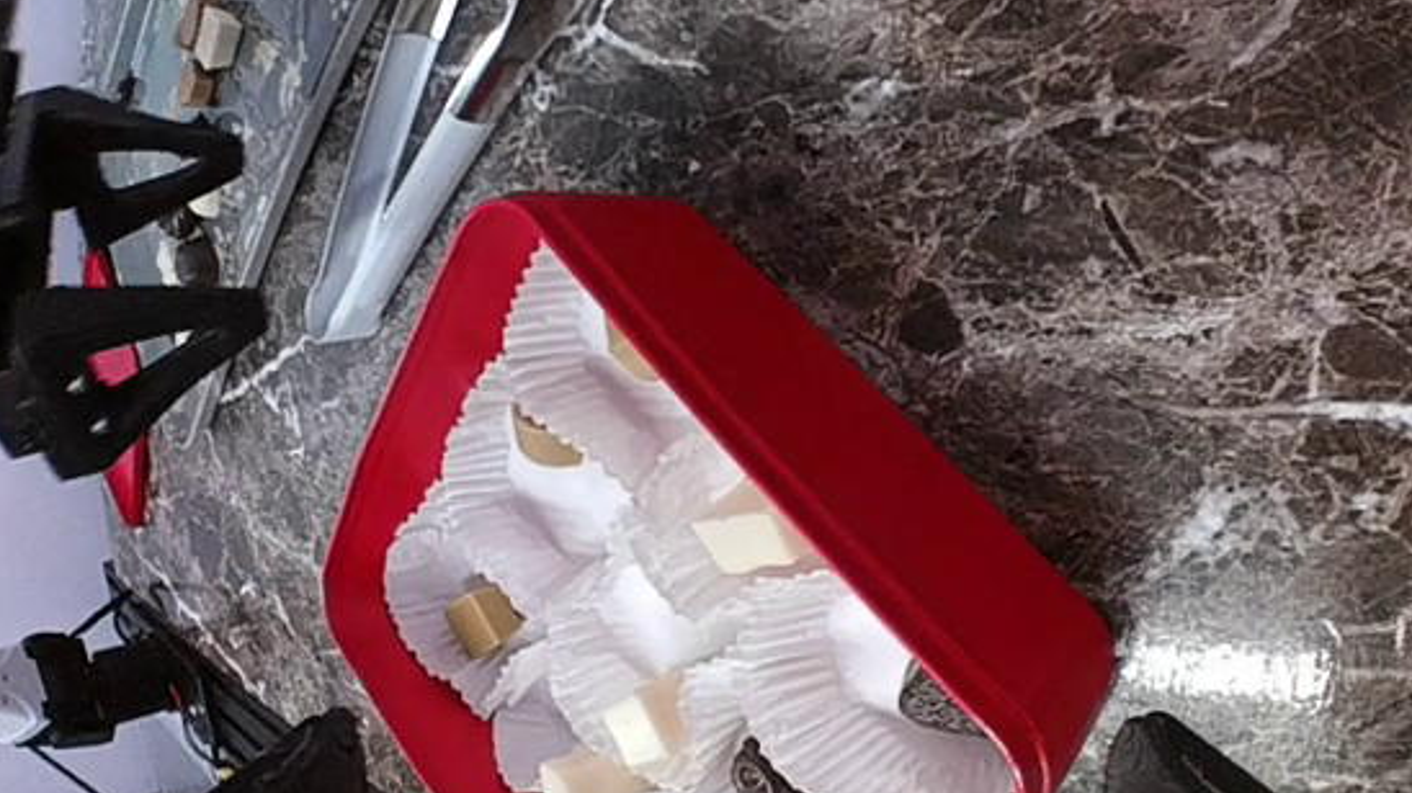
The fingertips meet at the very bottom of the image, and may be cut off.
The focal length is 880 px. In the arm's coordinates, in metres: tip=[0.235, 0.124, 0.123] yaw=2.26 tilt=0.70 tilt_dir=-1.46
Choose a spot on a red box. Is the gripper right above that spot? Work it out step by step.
Red box: pixel (954, 580)
Where the gripper would land: (1011, 546)
Offset right in the picture ≈ -0.005 m
Offset up in the picture ≈ -0.002 m
Picture right, in the arm's axes = (cos(yaw), sin(yaw)) = (cos(2.26), sin(2.26)) = (-0.636, 0.772)
Picture up, in the arm's axes = (-sin(yaw), cos(yaw)) = (-0.772, -0.636)
Move = offset right * picture right + offset up * picture up = -0.005 * (-0.636, 0.772) + (-0.002) * (-0.772, -0.636) = (0.005, -0.003) m
Goal = tip + move = (0.235, 0.124) + (0.005, -0.003) = (0.240, 0.121) m
Distance to move = sqrt(0.005^2 + (-0.003)^2) = 0.006 m
Lined up (within 0.02 m)? 0.006 < 0.02, so yes
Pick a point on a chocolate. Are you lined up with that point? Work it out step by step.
Chocolate: pixel (766, 791)
Where the gripper would land: (1011, 546)
Offset right in the picture ≈ -0.061 m
Offset up in the picture ≈ -0.082 m
Picture right, in the arm's axes = (cos(yaw), sin(yaw)) = (cos(2.26), sin(2.26)) = (-0.636, 0.772)
Picture up, in the arm's axes = (-sin(yaw), cos(yaw)) = (-0.772, -0.636)
Move = offset right * picture right + offset up * picture up = -0.061 * (-0.636, 0.772) + (-0.082) * (-0.772, -0.636) = (0.102, 0.005) m
Goal = tip + move = (0.235, 0.124) + (0.102, 0.005) = (0.337, 0.129) m
Distance to move = sqrt(0.102^2 + 0.005^2) = 0.102 m
Lined up (within 0.02 m)? 0.102 >= 0.02, so no
